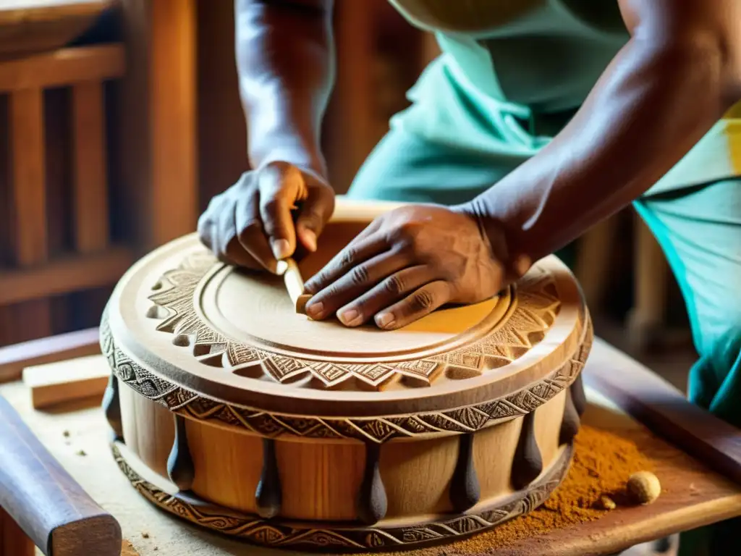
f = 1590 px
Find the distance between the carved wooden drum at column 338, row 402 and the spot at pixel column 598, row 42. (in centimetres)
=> 57 centimeters
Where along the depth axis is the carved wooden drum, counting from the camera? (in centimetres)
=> 134 centimeters
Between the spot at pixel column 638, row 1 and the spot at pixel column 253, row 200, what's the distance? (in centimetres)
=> 42 centimeters
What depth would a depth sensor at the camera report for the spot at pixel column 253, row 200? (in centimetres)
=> 156 centimeters
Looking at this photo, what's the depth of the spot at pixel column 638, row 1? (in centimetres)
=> 144 centimeters
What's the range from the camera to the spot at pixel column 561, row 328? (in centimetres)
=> 148 centimeters
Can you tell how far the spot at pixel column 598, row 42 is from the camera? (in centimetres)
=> 169 centimeters
